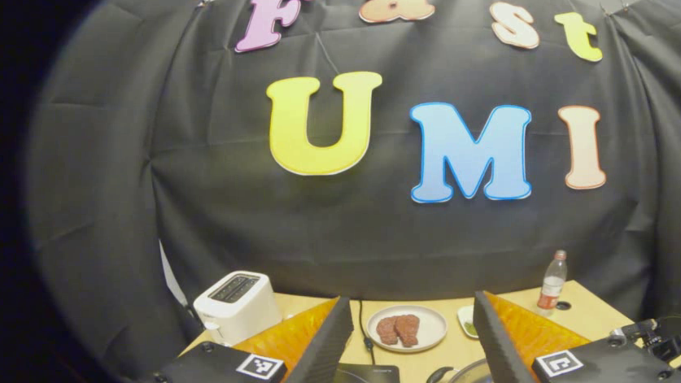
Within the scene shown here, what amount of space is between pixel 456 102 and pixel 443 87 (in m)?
0.067

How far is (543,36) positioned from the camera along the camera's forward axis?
54.8cm

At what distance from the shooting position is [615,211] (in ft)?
1.780

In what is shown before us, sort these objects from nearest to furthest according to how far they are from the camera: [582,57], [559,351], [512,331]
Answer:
[559,351]
[512,331]
[582,57]

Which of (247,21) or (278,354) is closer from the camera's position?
(278,354)

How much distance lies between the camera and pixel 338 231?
2.582 ft

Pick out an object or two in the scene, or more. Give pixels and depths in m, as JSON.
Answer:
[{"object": "white toaster", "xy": [236, 303], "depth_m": 0.534}]

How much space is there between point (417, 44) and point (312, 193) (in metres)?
0.622

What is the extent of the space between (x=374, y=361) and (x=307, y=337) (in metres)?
0.557

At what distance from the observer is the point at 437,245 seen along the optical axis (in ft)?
2.394

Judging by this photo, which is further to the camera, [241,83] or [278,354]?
[241,83]

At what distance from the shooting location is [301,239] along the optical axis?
2.673 feet

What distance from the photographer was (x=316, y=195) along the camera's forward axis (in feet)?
2.553

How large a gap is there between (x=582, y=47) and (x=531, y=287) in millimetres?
1080

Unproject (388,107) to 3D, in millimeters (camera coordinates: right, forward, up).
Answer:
(130, 707, 276)

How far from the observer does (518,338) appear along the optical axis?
0.077 metres

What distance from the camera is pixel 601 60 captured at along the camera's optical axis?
0.483 m

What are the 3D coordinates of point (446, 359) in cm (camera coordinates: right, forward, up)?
(21.5, 45.9, -45.9)
